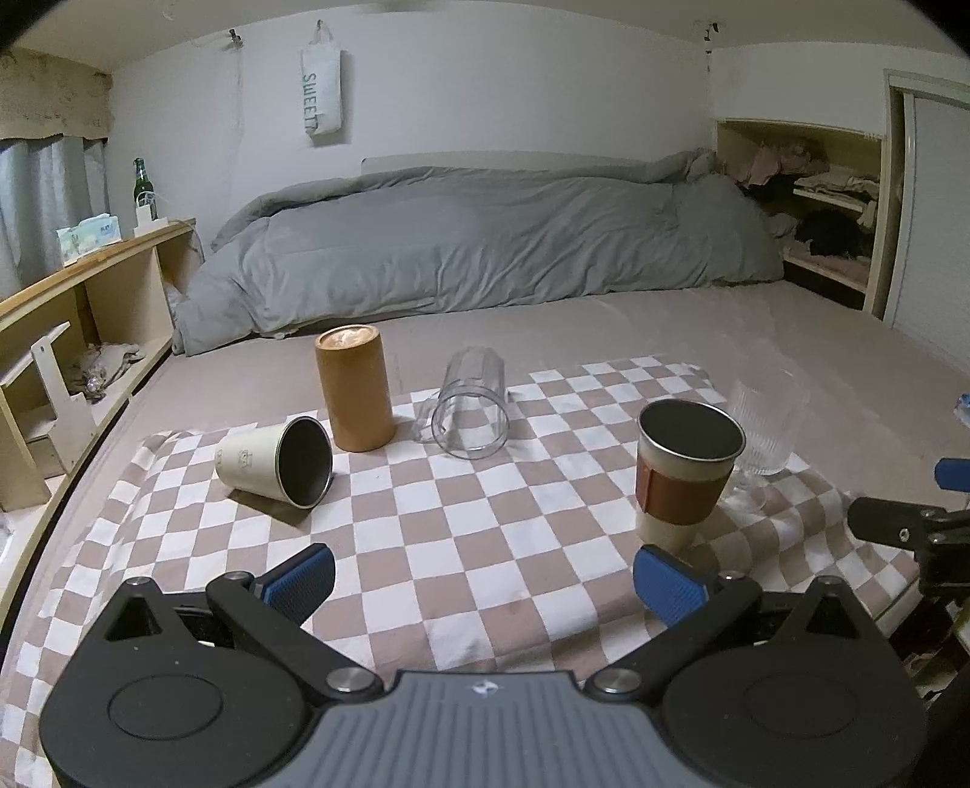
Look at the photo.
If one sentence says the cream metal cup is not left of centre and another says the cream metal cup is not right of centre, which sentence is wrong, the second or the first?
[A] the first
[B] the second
A

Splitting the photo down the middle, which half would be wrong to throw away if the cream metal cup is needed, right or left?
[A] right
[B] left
B

